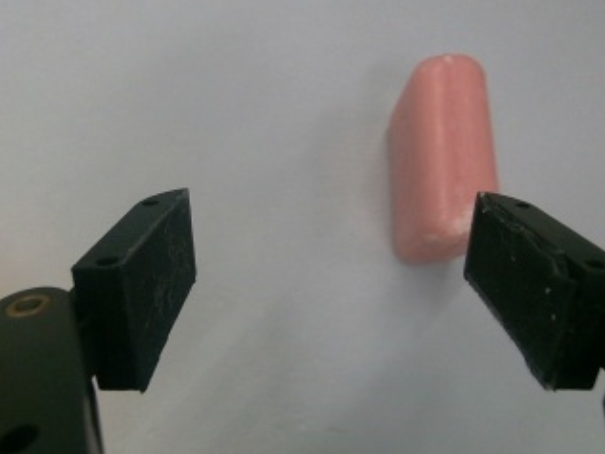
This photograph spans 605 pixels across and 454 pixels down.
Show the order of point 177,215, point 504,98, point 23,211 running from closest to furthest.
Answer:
point 177,215 < point 23,211 < point 504,98

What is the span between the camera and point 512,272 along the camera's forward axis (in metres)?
0.090

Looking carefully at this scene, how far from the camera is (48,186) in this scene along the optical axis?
202 millimetres

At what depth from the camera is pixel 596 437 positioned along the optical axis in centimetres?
17.9

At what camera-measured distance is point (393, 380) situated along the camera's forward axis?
0.183 meters

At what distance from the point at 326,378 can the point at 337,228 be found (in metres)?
0.068

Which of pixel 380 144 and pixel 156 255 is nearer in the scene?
pixel 156 255

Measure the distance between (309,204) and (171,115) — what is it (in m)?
0.085

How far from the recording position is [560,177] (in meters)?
0.210

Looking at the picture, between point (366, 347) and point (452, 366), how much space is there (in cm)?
3.9

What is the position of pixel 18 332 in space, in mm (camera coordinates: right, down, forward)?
(-45, 17, 65)

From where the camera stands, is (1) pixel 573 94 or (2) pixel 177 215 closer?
(2) pixel 177 215

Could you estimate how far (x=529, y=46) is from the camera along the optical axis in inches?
8.95

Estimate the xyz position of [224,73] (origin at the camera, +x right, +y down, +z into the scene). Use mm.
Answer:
(-41, -81, 221)

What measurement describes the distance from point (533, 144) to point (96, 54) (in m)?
0.235

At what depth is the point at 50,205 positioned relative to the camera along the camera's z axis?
0.200 metres

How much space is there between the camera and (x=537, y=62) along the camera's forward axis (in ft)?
0.739
